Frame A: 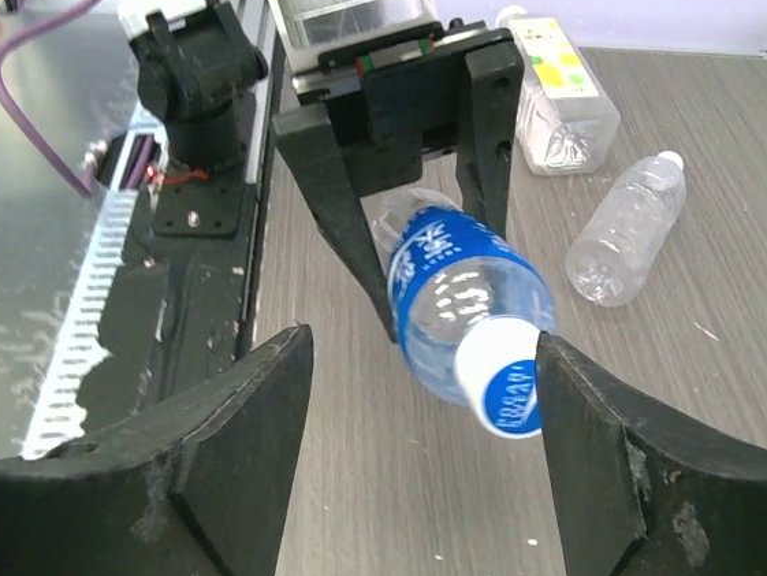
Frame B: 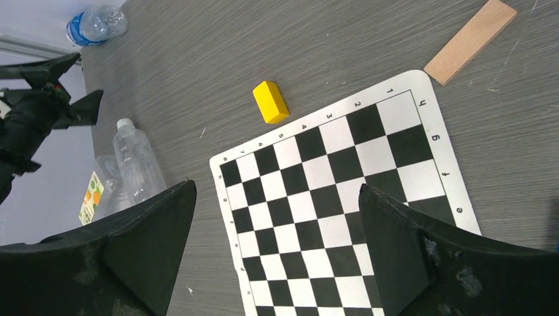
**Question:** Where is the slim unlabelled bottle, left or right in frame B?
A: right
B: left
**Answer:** B: left

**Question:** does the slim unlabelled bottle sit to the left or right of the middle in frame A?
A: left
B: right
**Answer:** B: right

